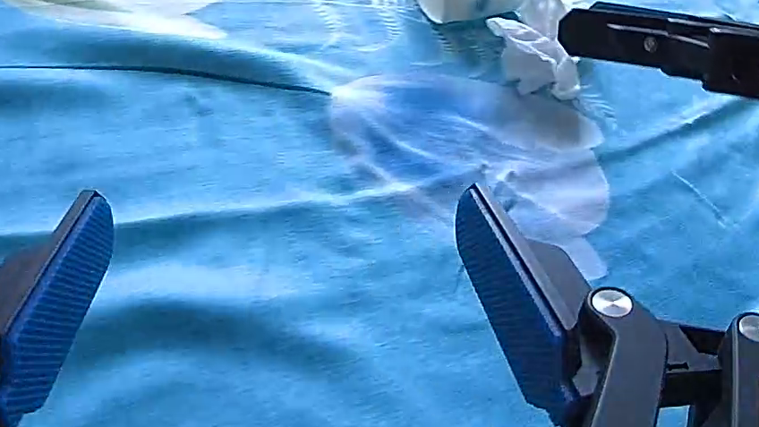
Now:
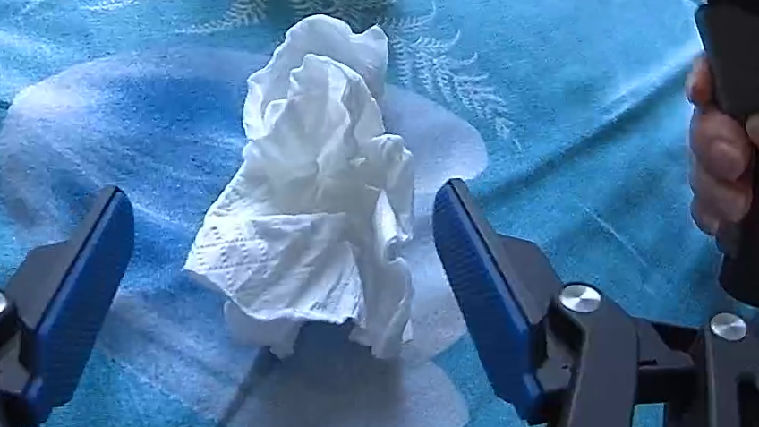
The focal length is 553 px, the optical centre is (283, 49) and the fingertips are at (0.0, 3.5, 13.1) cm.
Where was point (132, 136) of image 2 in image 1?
[402, 114]
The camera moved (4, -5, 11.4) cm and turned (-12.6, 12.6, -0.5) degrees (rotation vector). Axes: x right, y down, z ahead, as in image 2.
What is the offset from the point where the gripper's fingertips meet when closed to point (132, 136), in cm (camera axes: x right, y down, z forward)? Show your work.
Match in image 1: (402, 114)
Lens distortion: small
Corrected for the turn = (402, 114) rotated by (12.6, -12.6, 0.5) degrees = (278, -8)
Shift in x = 278 - 132 = 146 px
Pixels from centre = 278 - 283 = -5 px
Depth = (focal length × move right - pixels from centre × move ahead) / shift = (553 × 4 - (-5) × 11.4) / 146 = (2212 - (-57)) / 146 = 2269 / 146 = 15.5 cm
Right of the camera ≈ -4.4 cm
Down from the camera ≈ 2.5 cm
From the fingertips = (right, down, depth) - fingertips = (-4.4, 2.5, 15.5) - (0.0, 3.5, 13.1) = (-4.4, -1.0, 2.4) cm
If I closed now, would that point be between the fingertips? no
